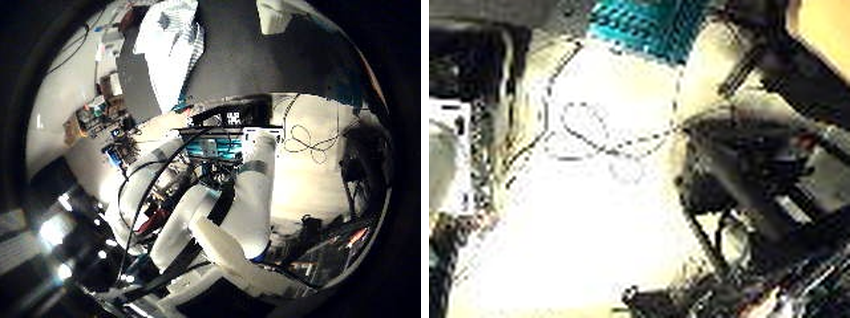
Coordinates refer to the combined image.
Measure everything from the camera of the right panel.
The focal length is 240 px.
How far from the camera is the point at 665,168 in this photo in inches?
53.45

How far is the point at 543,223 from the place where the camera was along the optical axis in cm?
134.5

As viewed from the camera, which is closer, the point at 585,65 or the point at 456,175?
the point at 456,175

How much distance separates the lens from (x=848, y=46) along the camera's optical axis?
0.30 metres

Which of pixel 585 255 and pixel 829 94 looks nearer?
pixel 829 94

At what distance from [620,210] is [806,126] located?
138.6cm

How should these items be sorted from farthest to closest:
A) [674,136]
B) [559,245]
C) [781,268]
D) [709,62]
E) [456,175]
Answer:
1. [559,245]
2. [674,136]
3. [709,62]
4. [781,268]
5. [456,175]

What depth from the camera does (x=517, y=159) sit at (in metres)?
1.10

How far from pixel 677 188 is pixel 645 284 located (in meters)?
1.08

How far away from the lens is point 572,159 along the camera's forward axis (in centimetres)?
116.9

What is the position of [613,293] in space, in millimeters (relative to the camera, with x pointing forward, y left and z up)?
(1910, 243, -1150)

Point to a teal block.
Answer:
[645, 14]

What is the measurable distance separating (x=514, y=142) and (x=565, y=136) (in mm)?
238

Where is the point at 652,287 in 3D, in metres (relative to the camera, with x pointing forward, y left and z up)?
(2.014, -0.096, -1.154)

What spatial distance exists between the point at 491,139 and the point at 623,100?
587mm

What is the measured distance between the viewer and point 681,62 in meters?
0.26

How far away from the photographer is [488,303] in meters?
1.59

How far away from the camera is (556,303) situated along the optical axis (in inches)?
70.39
